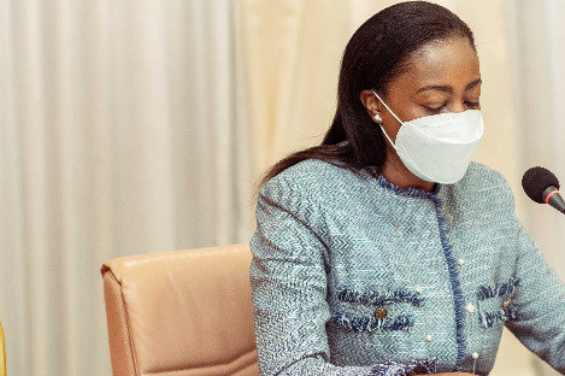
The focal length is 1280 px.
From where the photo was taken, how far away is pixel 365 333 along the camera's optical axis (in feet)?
6.78

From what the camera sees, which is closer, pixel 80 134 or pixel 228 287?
pixel 228 287

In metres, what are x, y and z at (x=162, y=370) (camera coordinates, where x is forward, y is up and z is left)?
(2.16, -0.30, 0.20)

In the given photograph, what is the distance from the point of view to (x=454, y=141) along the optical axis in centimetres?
209

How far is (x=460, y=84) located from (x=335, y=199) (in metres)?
0.29

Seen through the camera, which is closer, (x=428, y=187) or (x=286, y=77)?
(x=428, y=187)

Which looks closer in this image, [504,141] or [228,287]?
[228,287]

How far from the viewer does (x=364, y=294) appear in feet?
6.76

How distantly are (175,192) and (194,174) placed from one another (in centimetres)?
9

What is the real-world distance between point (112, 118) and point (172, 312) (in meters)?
1.87

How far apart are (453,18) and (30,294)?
6.81ft

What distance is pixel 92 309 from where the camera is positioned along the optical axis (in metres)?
3.97

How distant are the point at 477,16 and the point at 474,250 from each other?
7.33 ft

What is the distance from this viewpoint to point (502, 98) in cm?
431

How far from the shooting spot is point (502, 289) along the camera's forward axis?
2208mm

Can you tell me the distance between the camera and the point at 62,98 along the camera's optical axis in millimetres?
3873

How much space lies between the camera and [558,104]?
176 inches

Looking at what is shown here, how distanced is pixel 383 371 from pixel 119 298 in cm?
51

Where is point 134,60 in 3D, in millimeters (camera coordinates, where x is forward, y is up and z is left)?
(3958, 390, 451)

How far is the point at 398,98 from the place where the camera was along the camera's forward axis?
2160 millimetres

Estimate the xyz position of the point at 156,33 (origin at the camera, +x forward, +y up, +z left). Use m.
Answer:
(3.95, 0.48, 0.39)
